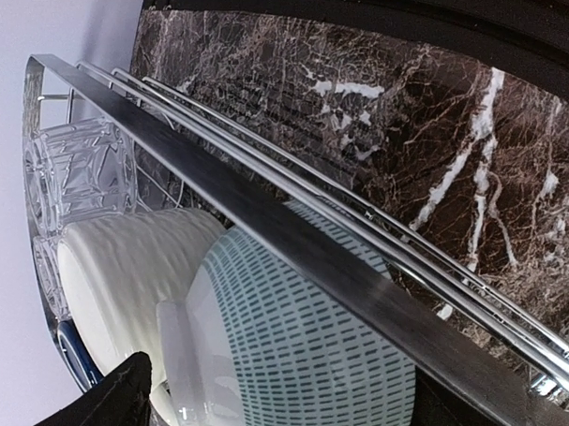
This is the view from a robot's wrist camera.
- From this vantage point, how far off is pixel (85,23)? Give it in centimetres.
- 23.3 centimetres.
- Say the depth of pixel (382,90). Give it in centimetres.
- 14.3 centimetres.
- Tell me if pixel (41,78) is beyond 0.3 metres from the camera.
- No.
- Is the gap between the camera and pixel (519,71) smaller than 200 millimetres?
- Yes.
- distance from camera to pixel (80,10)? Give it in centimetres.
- 22.1 centimetres.
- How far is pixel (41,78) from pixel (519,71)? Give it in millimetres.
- 268 millimetres.
